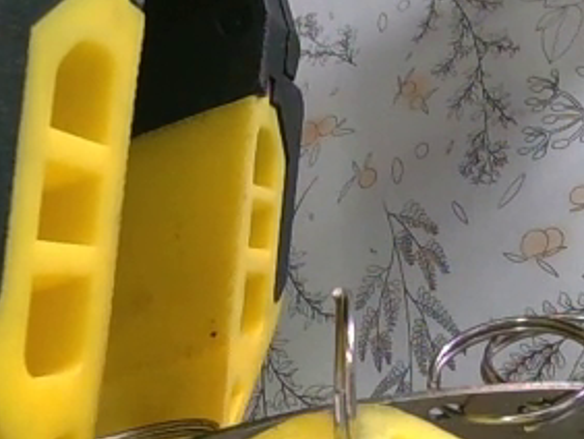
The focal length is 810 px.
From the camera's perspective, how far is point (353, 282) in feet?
0.909

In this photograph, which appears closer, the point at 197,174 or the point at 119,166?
the point at 119,166

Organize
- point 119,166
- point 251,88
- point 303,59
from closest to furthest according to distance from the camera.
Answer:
point 119,166
point 251,88
point 303,59

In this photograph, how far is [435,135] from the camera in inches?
11.35

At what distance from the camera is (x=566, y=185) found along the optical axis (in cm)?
24.7

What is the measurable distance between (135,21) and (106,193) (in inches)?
0.75

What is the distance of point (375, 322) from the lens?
264mm

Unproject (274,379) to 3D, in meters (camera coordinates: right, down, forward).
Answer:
(-0.006, 0.053, 0.276)

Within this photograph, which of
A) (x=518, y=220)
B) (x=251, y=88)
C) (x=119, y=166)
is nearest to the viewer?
(x=119, y=166)

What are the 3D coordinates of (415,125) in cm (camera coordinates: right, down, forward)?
(4.6, -3.5, 29.6)

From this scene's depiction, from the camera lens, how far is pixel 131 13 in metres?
0.086

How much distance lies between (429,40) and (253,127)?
203 mm

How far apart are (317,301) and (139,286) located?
15.7 cm

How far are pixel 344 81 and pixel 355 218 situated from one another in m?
0.069

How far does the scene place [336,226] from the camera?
0.294m

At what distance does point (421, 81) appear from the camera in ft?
1.003

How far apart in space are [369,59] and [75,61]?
0.845 ft

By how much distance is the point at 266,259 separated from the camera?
0.137 metres

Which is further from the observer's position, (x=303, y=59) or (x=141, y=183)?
(x=303, y=59)

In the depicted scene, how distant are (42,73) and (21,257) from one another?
0.017 metres

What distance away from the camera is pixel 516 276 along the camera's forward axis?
0.243 m

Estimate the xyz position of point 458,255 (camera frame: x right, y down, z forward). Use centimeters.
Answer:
(5.4, 1.1, 25.8)
